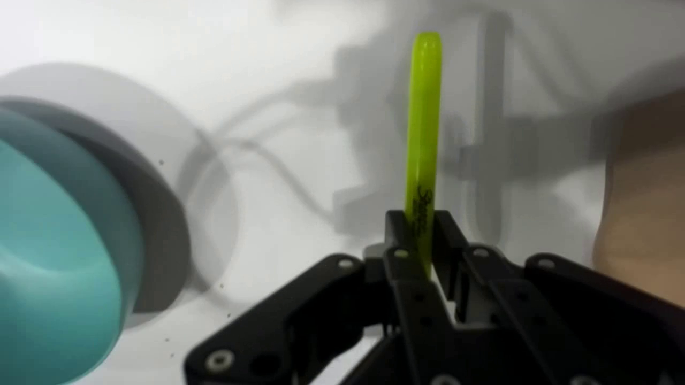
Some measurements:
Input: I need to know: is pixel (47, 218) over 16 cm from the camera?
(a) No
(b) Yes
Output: b
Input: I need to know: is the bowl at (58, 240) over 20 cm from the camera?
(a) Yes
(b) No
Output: a
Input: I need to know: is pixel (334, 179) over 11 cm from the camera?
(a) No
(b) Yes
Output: b
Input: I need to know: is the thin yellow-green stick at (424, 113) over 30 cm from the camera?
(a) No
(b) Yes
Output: a
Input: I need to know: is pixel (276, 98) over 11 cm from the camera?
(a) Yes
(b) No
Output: a
